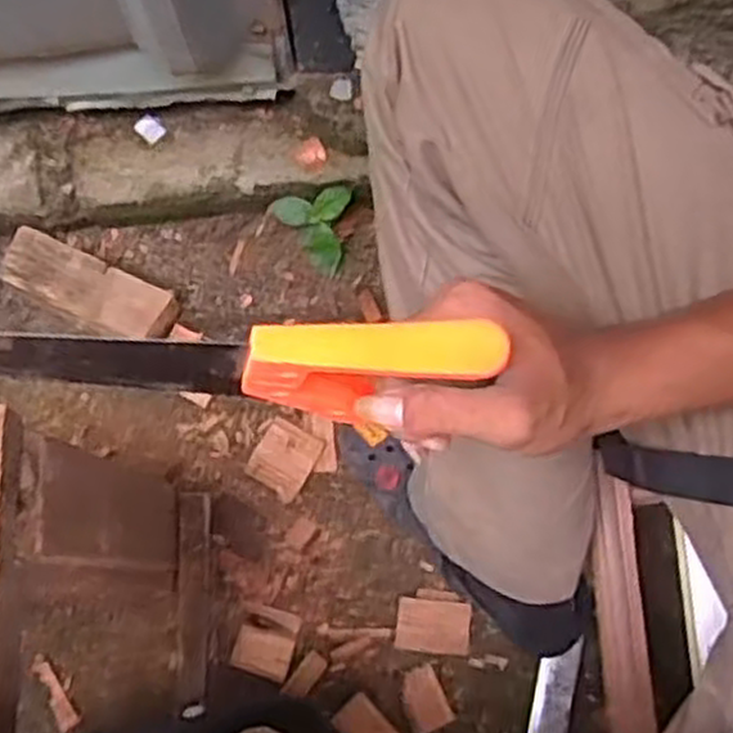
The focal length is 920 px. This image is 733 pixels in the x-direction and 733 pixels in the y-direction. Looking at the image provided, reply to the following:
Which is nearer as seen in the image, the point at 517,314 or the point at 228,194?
the point at 517,314

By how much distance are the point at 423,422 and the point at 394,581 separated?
17.99 inches

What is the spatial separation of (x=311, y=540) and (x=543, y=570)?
237 millimetres

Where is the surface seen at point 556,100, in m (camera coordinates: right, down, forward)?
(0.096, -0.134, 0.459)

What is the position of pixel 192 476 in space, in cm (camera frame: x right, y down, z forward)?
(-15.5, 9.7, 82.0)

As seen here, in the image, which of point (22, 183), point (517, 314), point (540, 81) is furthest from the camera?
point (22, 183)

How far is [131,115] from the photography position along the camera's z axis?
0.82m

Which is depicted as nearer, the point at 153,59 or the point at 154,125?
the point at 153,59

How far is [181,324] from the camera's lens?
836 mm

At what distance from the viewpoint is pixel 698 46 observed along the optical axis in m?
0.80

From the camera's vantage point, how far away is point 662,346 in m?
0.41

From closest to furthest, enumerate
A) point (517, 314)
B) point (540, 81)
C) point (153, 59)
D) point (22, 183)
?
point (517, 314) → point (540, 81) → point (153, 59) → point (22, 183)

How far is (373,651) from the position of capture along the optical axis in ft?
2.58

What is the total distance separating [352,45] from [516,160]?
33.9 centimetres

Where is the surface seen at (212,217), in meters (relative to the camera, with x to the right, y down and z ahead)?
(-0.146, -0.142, 0.872)

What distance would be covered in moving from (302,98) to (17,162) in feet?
0.87

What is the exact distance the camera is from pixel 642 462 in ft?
1.64

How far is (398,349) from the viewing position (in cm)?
35.3

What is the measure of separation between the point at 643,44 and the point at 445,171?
0.12m

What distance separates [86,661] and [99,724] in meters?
0.05

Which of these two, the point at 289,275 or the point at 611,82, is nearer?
the point at 611,82

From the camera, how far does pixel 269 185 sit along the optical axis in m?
0.82

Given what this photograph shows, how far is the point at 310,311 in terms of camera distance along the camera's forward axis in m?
0.86
